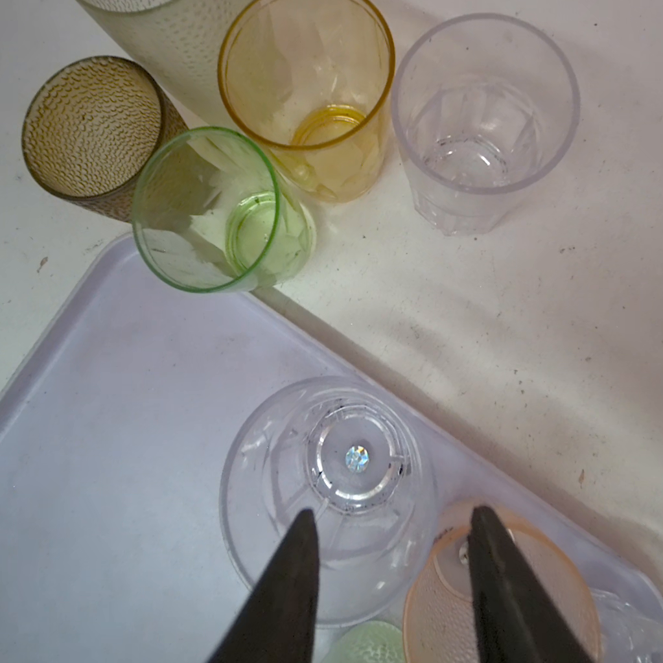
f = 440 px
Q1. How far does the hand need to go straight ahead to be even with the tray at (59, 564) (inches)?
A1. 3.6 in

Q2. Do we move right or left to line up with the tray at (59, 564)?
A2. Left

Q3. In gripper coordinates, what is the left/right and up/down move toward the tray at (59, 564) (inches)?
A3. Left 7.5 in, then down 6.2 in

